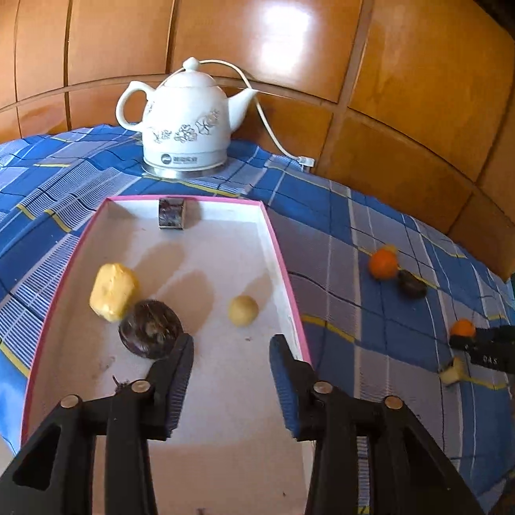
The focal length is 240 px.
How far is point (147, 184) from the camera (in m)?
0.34
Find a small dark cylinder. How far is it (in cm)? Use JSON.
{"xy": [172, 213], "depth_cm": 24.0}
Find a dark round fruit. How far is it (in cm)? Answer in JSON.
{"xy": [150, 329], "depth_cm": 15.6}
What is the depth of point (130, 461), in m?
0.04
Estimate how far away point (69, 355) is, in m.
0.15
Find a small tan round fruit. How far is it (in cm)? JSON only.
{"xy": [243, 310], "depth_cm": 18.4}
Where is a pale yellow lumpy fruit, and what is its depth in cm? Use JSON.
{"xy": [113, 291], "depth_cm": 17.0}
